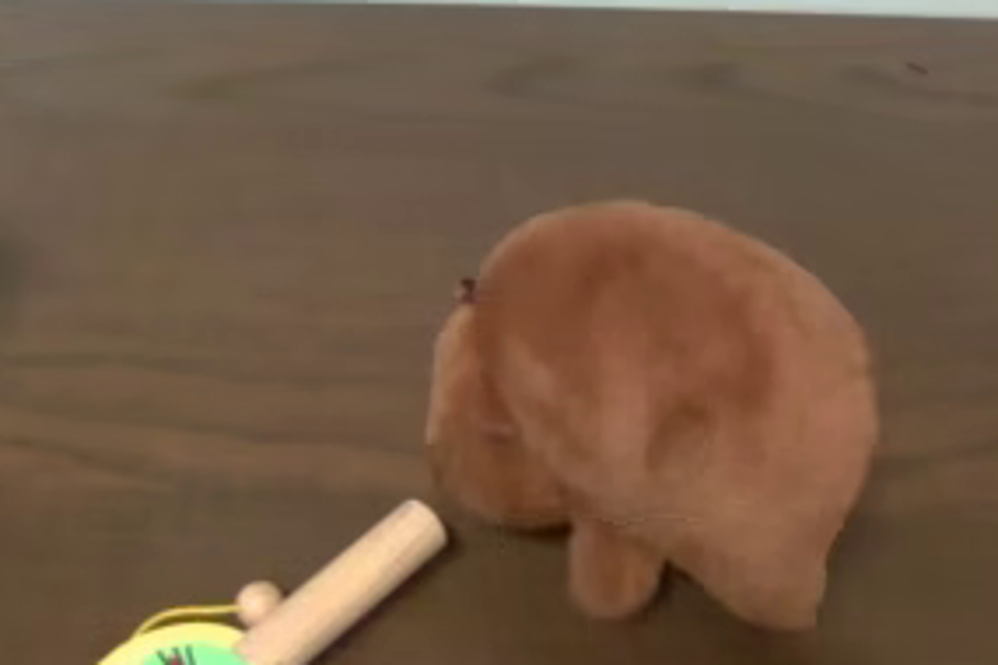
[request] Would tapping the plush at (656,397) from the right move it closer to the middle of the image?
[reply] yes
[request] Which way should the plush at (656,397) be pushed to move it toward the middle of the photo, left or right?
[reply] left
